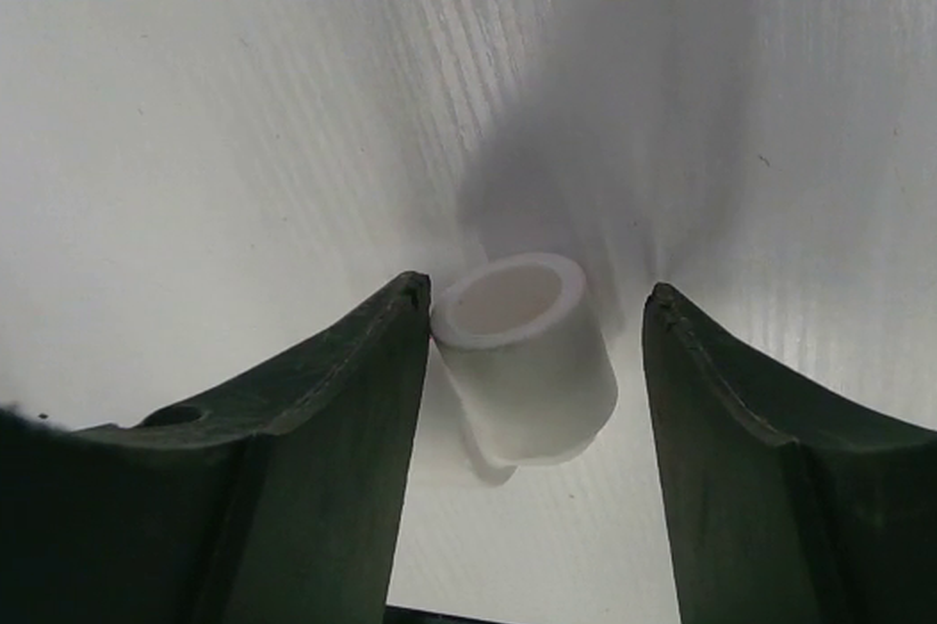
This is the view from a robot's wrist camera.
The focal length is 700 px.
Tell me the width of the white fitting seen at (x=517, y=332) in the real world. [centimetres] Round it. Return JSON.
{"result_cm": 3}
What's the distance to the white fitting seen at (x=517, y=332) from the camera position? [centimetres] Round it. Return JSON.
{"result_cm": 14}
